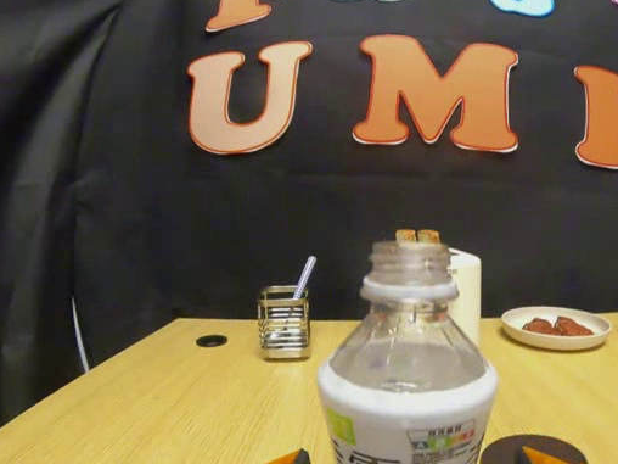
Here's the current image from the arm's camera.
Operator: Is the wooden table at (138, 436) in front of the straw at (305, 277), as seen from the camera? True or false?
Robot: true
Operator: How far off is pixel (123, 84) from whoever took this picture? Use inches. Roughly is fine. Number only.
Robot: 34
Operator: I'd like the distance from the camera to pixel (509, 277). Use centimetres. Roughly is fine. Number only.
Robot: 71
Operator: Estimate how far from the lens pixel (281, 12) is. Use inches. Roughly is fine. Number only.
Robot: 32
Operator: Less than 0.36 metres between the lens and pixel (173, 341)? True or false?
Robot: false
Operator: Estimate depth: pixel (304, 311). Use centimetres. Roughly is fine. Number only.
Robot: 56
